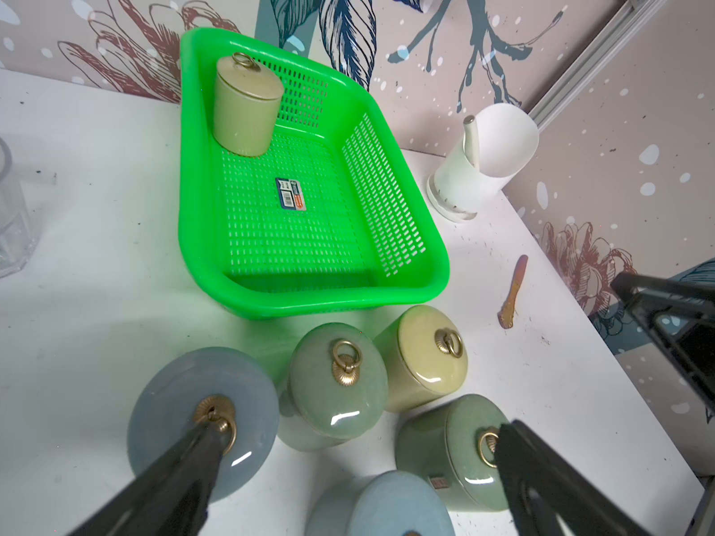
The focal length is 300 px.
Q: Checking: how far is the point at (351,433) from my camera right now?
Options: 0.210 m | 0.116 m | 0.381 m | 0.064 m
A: 0.210 m
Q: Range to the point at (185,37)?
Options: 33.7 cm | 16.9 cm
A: 33.7 cm
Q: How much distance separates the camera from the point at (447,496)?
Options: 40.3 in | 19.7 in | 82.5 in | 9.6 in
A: 9.6 in
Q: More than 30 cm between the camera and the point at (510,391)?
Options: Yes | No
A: Yes
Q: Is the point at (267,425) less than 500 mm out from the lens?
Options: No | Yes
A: Yes
